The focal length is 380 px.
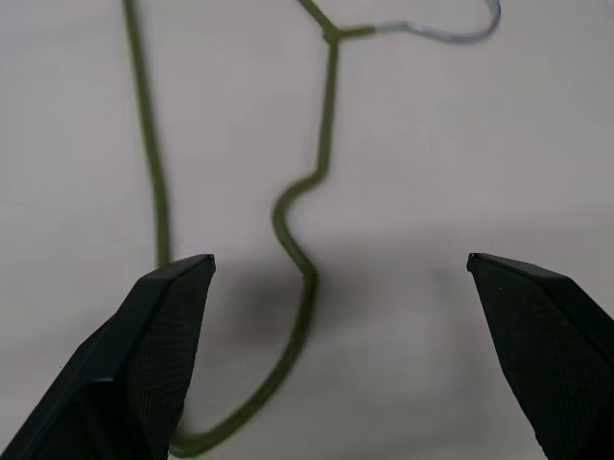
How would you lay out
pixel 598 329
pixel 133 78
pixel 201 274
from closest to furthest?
pixel 598 329 < pixel 201 274 < pixel 133 78

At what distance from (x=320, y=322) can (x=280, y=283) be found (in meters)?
0.017

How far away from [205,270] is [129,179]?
0.176 feet

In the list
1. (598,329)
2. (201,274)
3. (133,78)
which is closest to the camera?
(598,329)

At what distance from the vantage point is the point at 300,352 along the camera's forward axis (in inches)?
4.28

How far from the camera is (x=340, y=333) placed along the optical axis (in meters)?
0.112

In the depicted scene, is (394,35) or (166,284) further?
(394,35)

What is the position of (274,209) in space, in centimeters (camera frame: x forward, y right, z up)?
(12.6, -1.0, 0.7)

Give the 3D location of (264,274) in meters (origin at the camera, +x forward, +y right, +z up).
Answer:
(0.117, -0.013, -0.013)

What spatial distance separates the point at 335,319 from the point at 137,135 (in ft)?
0.305

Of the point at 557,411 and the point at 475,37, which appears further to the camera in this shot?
the point at 475,37

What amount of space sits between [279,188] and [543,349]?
0.088 meters

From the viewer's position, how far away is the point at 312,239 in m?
0.123

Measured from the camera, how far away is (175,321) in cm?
7.4

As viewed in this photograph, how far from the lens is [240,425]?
3.89 inches

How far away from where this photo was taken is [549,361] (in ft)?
0.226

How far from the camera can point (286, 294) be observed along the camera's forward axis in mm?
115

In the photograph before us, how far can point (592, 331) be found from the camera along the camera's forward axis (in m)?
0.063

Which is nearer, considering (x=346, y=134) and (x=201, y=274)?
(x=201, y=274)

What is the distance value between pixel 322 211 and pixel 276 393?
0.058 meters

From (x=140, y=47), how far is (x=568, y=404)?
0.547 feet

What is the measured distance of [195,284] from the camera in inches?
3.45

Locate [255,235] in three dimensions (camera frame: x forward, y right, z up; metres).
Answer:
(0.122, -0.016, -0.001)
